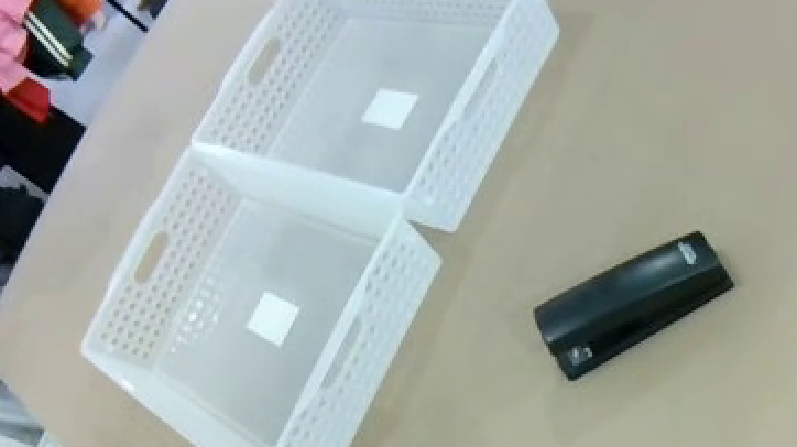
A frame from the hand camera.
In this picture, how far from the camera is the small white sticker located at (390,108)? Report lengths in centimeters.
approximately 68 centimeters
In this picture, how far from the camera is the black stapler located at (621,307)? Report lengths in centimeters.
approximately 46 centimeters
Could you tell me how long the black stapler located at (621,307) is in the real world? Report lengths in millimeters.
approximately 112 millimeters
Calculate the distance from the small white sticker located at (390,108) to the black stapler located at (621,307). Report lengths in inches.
approximately 13 inches
